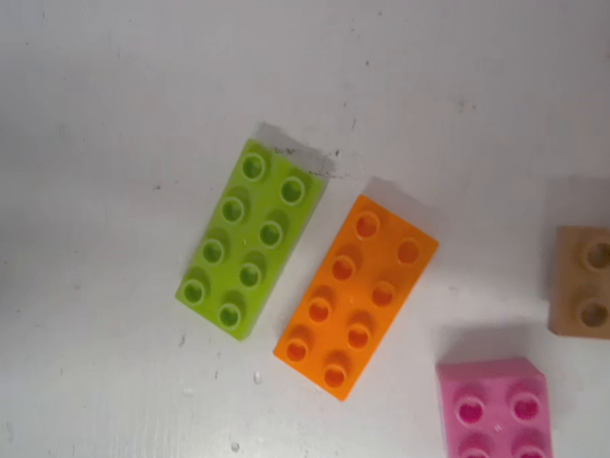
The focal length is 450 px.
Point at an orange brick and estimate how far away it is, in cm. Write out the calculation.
Pixel: (381, 251)
Endpoints: (305, 376), (400, 218)
Size in the image = sqrt((400 - 305)^2 + (376 - 218)^2) = 184 px
Physical size ≈ 6.2 cm
Distance from the camera = focal length * physical size / size in the image = 450 * 6.2 / 184 = 15.2 cm
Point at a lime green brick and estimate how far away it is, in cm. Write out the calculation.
Pixel: (269, 196)
Endpoints: (206, 318), (288, 159)
Size in the image = sqrt((288 - 206)^2 + (318 - 159)^2) = 179 px
Physical size ≈ 6.3 cm
Distance from the camera = focal length * physical size / size in the image = 450 * 6.3 / 179 = 15.8 cm
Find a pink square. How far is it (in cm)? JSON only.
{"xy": [492, 394], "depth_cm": 14.2}
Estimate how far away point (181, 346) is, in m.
0.184
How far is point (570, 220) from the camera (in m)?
0.149
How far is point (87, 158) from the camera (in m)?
0.185
